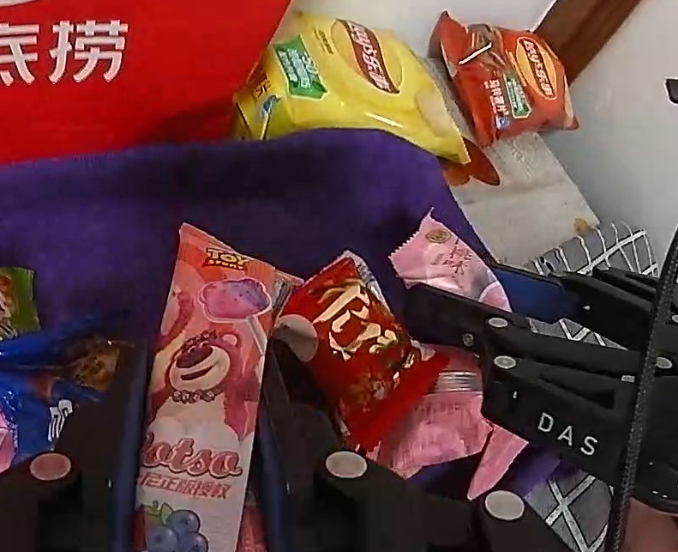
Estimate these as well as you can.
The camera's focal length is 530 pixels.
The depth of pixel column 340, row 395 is 7 inches.
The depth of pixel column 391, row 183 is 12 inches.
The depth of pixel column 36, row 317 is 7 inches.
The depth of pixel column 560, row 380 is 6 inches.
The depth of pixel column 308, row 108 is 11 inches.
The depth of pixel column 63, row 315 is 8 inches.
